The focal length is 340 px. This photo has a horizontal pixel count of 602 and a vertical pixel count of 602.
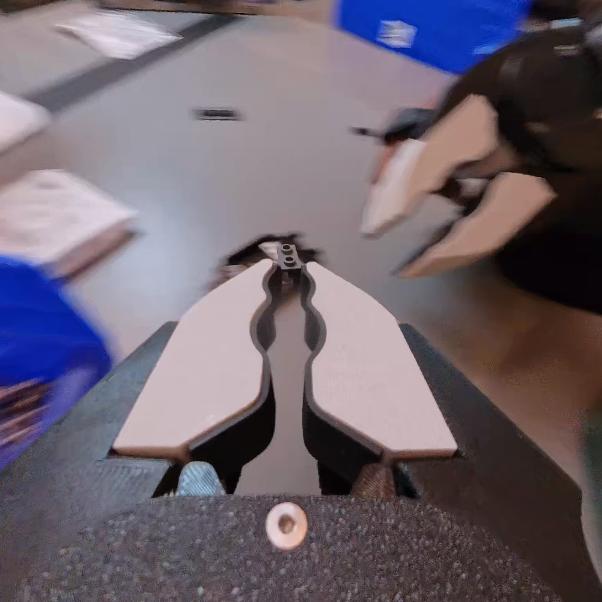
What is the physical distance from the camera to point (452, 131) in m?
0.18

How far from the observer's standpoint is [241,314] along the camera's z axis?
0.10 metres

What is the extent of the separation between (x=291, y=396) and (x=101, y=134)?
1.025 feet

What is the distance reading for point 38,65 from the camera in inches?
14.52

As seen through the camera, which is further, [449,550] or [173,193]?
[173,193]

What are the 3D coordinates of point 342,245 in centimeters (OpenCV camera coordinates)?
(3.7, -5.0, 30.4)

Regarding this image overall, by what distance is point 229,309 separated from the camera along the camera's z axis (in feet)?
0.32

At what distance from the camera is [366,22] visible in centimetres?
59.8

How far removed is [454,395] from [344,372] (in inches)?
0.94

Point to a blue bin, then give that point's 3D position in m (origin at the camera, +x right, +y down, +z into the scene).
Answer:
(423,13), at (0.197, -0.466, 0.542)

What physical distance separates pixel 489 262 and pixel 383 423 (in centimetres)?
31.1

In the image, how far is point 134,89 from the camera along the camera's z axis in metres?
0.38

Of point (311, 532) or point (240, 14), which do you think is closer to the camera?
point (311, 532)

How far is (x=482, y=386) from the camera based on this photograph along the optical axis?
0.25 m

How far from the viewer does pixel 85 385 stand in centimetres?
15.5

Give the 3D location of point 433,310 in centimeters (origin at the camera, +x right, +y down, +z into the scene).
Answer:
(10.9, 0.8, 28.2)

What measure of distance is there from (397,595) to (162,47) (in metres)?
0.58

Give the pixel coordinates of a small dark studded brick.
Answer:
(286,253)

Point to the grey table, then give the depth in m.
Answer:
(203, 184), 0.314 m
